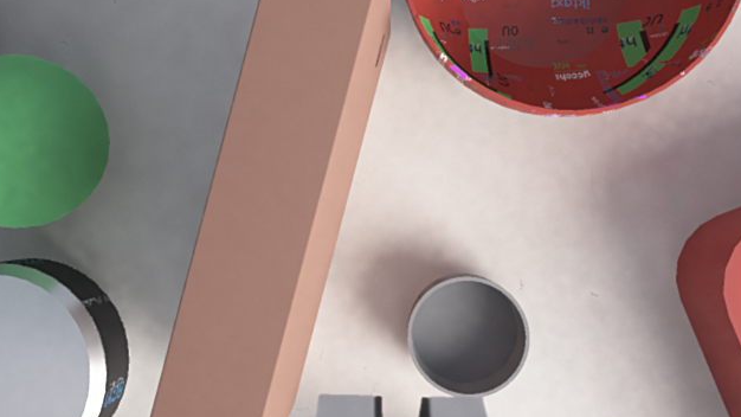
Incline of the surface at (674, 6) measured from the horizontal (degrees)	56
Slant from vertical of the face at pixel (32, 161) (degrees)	53
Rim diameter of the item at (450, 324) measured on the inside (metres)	0.043
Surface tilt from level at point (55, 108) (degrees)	50
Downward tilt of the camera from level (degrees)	88
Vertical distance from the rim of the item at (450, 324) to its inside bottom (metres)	0.017
